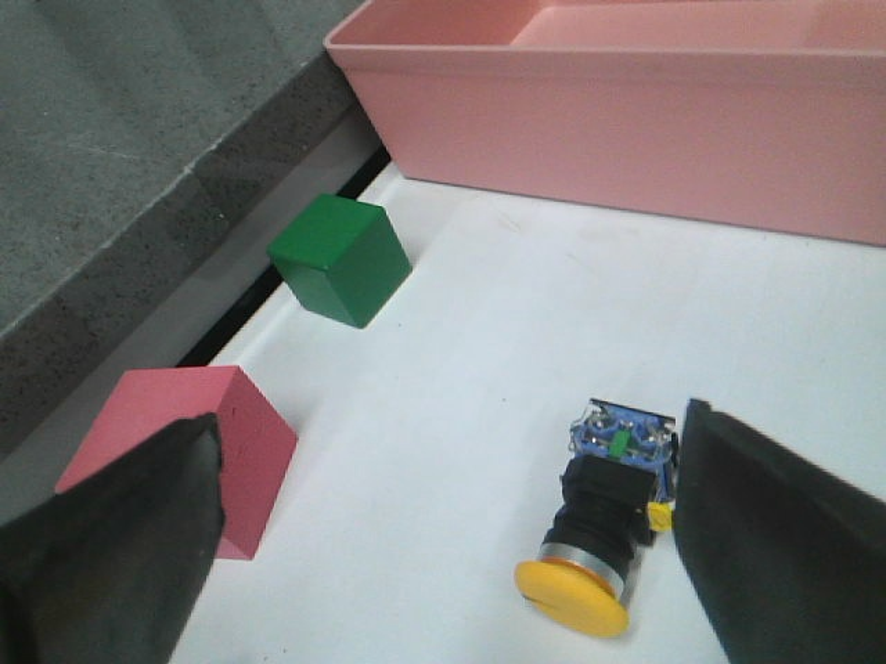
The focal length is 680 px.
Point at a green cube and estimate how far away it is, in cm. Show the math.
Pixel: (339, 256)
Endpoints: (300, 214), (385, 299)
Apparent size = sqrt((385 - 300)^2 + (299 - 214)^2) = 120 px
Physical size ≈ 6.5 cm
Depth = focal length * physical size / apparent size = 680 * 6.5 / 120 = 36.8 cm
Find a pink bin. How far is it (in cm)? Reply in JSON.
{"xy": [727, 111], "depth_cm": 28.0}
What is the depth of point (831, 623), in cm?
7.1
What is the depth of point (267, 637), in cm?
26.6
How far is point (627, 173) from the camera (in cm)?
34.0
